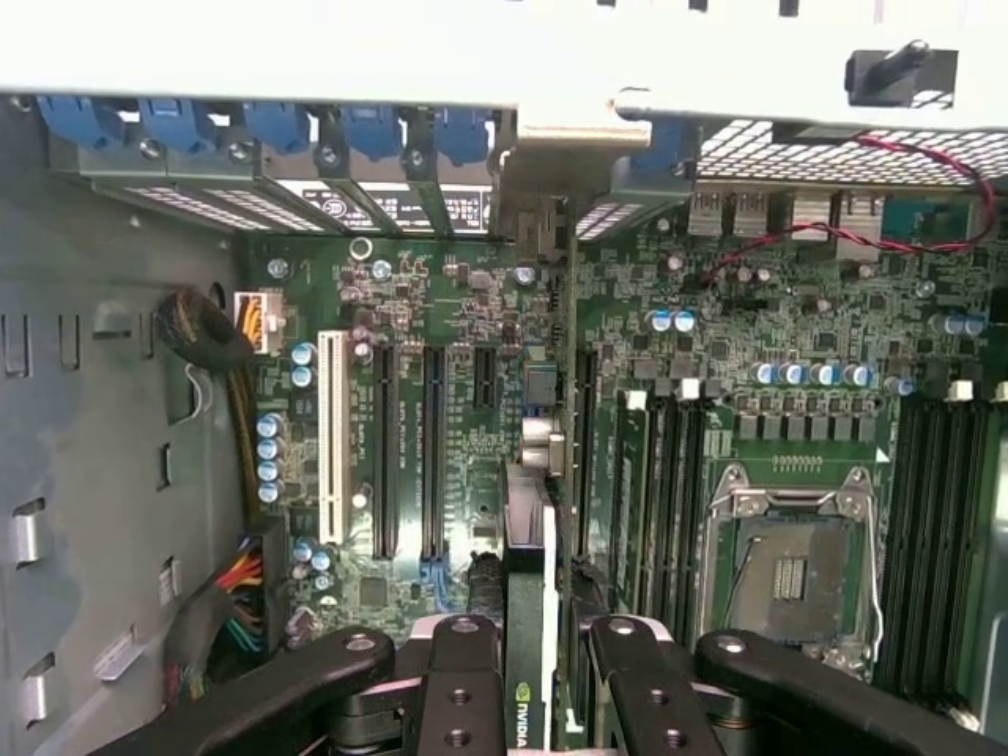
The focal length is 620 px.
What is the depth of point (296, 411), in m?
0.255
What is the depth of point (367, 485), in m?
0.260
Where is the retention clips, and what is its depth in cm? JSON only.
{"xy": [284, 122], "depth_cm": 13.0}
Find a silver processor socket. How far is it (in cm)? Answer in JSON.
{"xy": [794, 552], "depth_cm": 27.0}
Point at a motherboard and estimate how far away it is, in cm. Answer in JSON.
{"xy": [471, 314], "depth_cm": 25.6}
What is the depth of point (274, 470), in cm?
25.2
